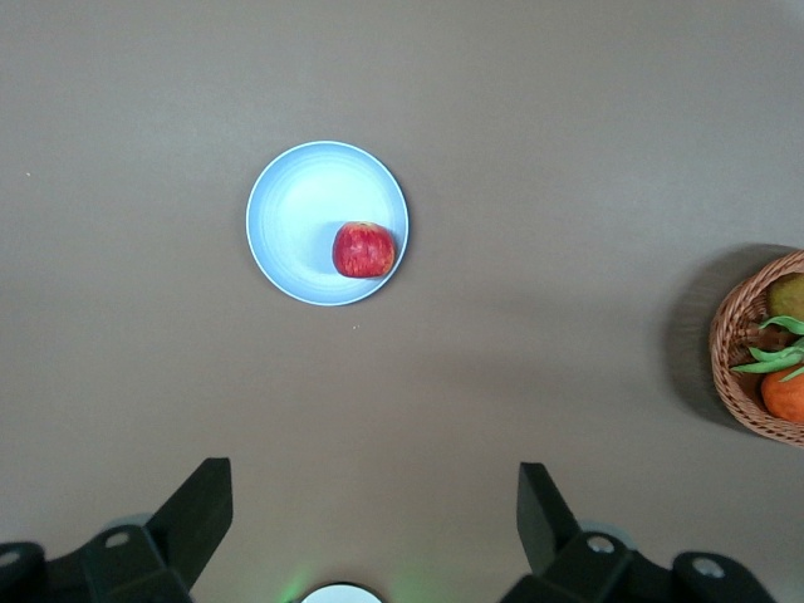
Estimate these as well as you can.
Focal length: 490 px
<question>quick check: the red apple left or right of the tool tip</question>
<answer>Left</answer>
<question>How far back from the lens is the red apple?</question>
<answer>0.555 meters</answer>
<question>In the wrist cam view, is the red apple up or down from where the gripper points, and by how much?</question>
<answer>Up by 0.087 meters</answer>
